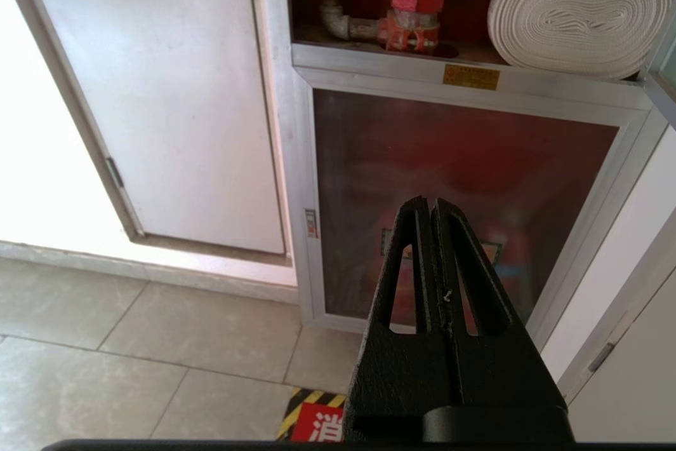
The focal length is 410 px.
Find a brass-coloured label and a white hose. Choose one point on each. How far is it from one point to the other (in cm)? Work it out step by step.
Brass-coloured label: at (468, 77), depth: about 70.0 cm
White hose: at (581, 33), depth: about 66.9 cm
Difference in the image plane: about 19.1 cm
Depth difference = 70.0 - 66.9 = 3.1 cm
Straight-line distance = sqrt(difference in the image plane^2 + depth difference^2) = sqrt(19.1^2 + 3.1^2) = 19.3 cm
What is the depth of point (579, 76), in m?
0.681
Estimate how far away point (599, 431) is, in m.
0.841
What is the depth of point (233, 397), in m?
1.212
